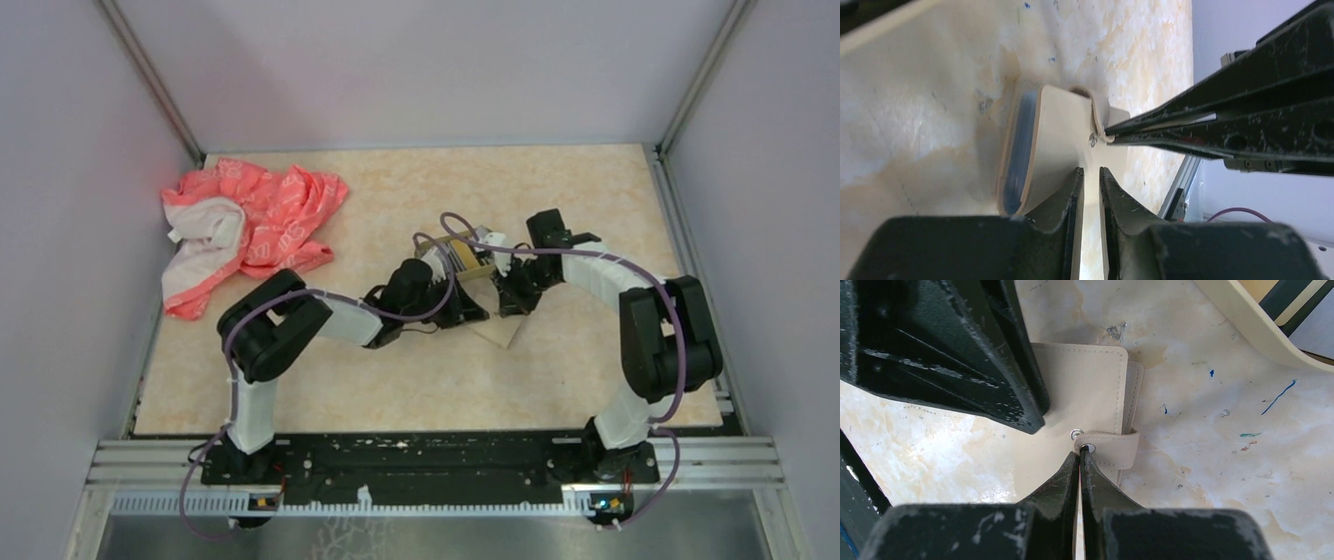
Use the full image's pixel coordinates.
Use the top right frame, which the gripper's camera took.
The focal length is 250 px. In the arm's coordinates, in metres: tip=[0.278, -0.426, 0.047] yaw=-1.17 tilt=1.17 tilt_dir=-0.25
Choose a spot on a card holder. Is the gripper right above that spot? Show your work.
Card holder: at (1058, 137)
Spot straight below the gripper: (1047, 167)
Gap right in the image ≈ -0.021 m (measured parallel to the ground, though from here the point appears right of the landing spot)
Gap up in the image ≈ 0.021 m
Image right, in the arm's axes = (cos(yaw), sin(yaw)) = (cos(-1.17), sin(-1.17)) = (0.390, -0.921)
Image up, in the arm's axes = (-sin(yaw), cos(yaw)) = (0.921, 0.390)
Move = gap right · image right + gap up · image up = -0.021 · (0.390, -0.921) + 0.021 · (0.921, 0.390) = (0.011, 0.028) m
Goal = tip + move = (0.278, -0.426) + (0.011, 0.028) = (0.289, -0.398) m
Length of the move = √(0.011² + 0.028²) = 0.030 m
Lined up (within 0.02 m)? 0.030 ≥ 0.02, so no
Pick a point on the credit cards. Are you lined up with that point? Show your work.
Credit cards: at (1016, 148)
Spot straight below the gripper: (1047, 167)
Gap right in the image ≈ -0.027 m
Gap up in the image ≈ 0.015 m
Image right, in the arm's axes = (cos(yaw), sin(yaw)) = (cos(-1.17), sin(-1.17)) = (0.390, -0.921)
Image up, in the arm's axes = (-sin(yaw), cos(yaw)) = (0.921, 0.390)
Move = gap right · image right + gap up · image up = -0.027 · (0.390, -0.921) + 0.015 · (0.921, 0.390) = (0.003, 0.031) m
Goal = tip + move = (0.278, -0.426) + (0.003, 0.031) = (0.281, -0.395) m
Length of the move = √(0.003² + 0.031²) = 0.031 m
Lined up (within 0.02 m)? 0.031 ≥ 0.02, so no
